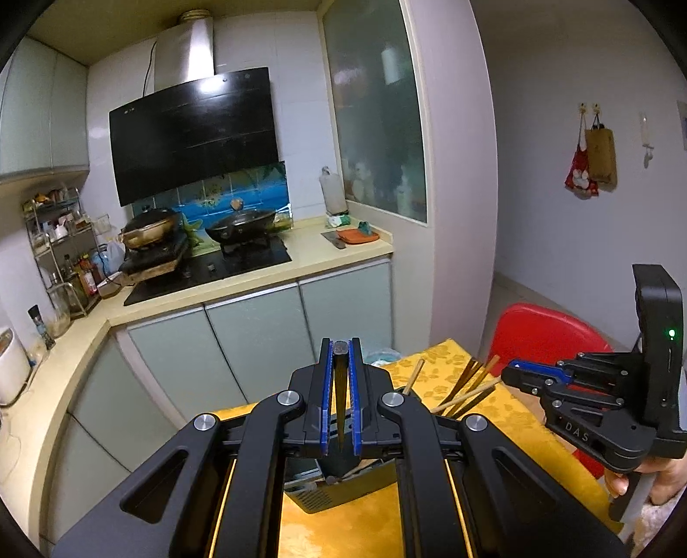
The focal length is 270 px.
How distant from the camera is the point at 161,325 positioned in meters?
0.826

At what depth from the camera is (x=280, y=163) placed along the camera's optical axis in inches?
50.81

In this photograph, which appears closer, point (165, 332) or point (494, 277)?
point (165, 332)

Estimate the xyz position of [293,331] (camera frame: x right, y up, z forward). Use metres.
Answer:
(-0.200, -0.210, 1.040)

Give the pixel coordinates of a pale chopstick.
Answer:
(463, 397)

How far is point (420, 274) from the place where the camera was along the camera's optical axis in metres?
0.906

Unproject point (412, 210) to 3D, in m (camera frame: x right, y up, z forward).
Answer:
(0.236, 0.234, 0.870)

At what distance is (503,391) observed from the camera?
464mm

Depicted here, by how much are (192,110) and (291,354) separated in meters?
1.213

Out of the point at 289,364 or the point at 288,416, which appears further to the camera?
the point at 289,364

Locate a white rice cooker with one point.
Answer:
(8,370)

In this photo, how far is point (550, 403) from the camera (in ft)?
0.395

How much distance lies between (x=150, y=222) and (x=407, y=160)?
1.006m

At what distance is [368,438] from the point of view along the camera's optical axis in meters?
0.063

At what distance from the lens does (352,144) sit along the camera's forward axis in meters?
1.179

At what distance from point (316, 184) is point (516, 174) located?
1.579 meters

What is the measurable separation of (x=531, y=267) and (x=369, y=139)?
1.697m

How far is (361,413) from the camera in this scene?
0.236ft

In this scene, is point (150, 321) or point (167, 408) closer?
point (150, 321)

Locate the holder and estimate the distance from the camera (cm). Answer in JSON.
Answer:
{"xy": [330, 493], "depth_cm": 27.3}
